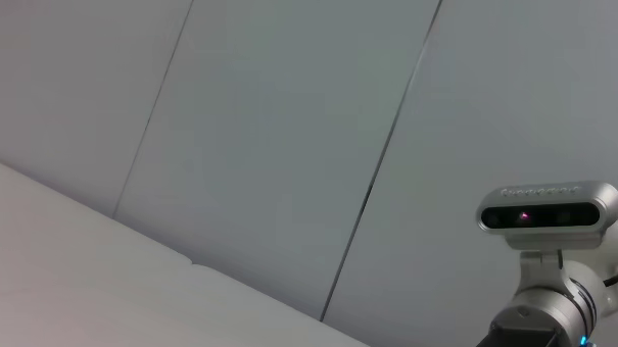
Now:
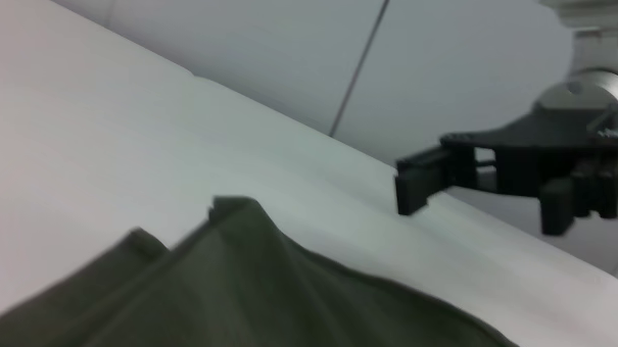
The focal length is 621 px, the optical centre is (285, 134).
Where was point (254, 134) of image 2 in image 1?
[247, 324]
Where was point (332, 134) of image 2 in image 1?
[322, 318]
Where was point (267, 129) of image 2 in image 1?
[259, 318]
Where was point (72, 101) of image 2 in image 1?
[82, 301]
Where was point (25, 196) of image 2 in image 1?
out of view
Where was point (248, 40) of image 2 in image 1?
[243, 228]
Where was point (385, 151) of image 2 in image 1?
[373, 336]
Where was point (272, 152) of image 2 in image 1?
[263, 344]
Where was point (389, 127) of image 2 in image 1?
[376, 312]
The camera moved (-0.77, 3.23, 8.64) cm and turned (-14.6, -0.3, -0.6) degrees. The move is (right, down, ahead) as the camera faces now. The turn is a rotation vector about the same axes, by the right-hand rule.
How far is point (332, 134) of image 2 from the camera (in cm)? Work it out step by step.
Match in image 1: (322, 318)
Lens distortion: small
Without the rotation = (322, 318) rotated by (14.6, 0.3, 0.6) degrees = (323, 155)
Disparity in y = 155 - 134 = 21 px
Pixels from centre = 155 - 134 = 21 px
Depth = (focal length * move down - pixels from centre * move ahead) / disparity = (621 * 3.23 - 21 * 8.64) / 21 = (2005.83 - 181.44) / 21 = 1824.39 / 21 = 86.9 cm
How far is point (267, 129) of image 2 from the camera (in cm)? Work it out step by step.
Match in image 1: (259, 318)
Lens distortion: small
Without the rotation = (259, 318) rotated by (14.6, 0.3, 0.6) degrees = (262, 154)
Disparity in y = 154 - 129 = 25 px
Pixels from centre = 154 - 134 = 20 px
Depth = (focal length * move down - pixels from centre * move ahead) / disparity = (621 * 3.23 - 20 * 8.64) / 25 = (2005.83 - 172.8) / 25 = 1833.03 / 25 = 73.3 cm
